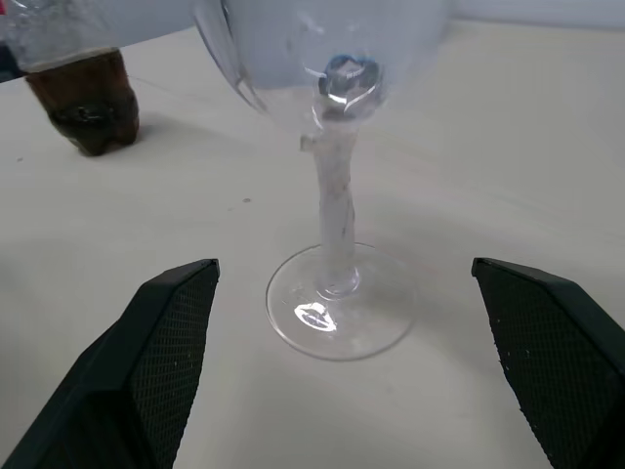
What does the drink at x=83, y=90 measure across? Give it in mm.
~66 millimeters
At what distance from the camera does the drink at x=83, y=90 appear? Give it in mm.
~298 millimeters
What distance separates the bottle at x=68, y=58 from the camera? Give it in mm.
~287 millimeters
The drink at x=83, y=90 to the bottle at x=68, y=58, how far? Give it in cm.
~2.4 centimeters
